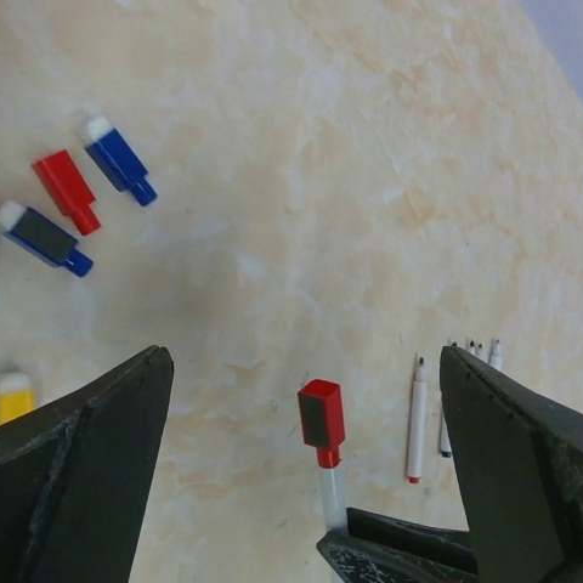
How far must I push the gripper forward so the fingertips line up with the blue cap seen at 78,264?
0.064 m
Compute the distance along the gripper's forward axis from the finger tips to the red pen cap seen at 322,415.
0.008 m
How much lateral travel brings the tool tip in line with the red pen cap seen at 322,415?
0.007 m right
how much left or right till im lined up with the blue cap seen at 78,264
0.092 m left
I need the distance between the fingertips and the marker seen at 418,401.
0.245 m
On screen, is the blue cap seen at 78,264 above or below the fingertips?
above
